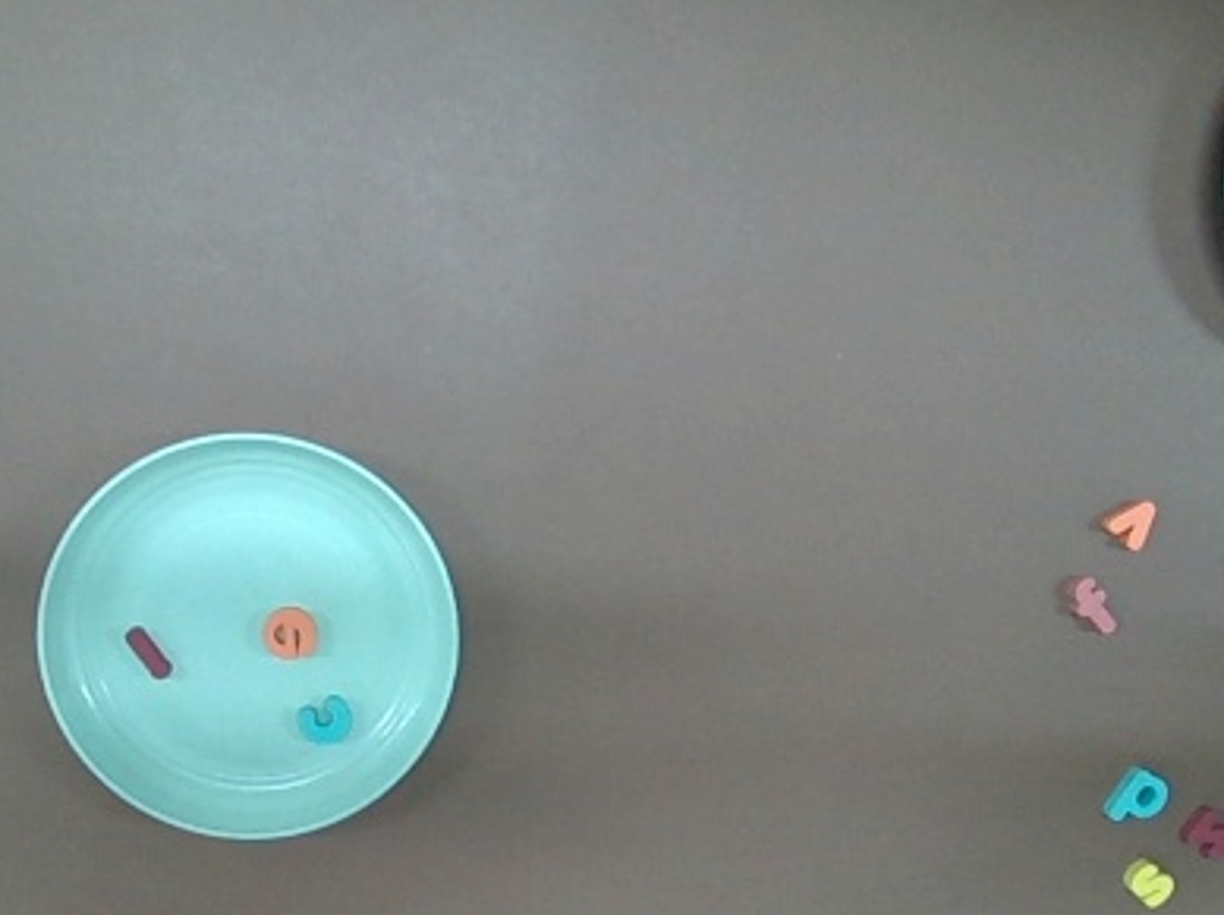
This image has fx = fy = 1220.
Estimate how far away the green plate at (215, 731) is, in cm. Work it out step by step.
Real size ≈ 19.7 cm
Edges: (39, 636), (457, 636)
Size in pixels = 457 - 39 = 418 px
Depth = focal length · real size / size in pixels = 1220 · 19.7 / 418 = 57.5 cm
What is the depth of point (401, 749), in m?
0.599
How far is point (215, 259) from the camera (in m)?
0.568
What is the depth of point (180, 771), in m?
0.604
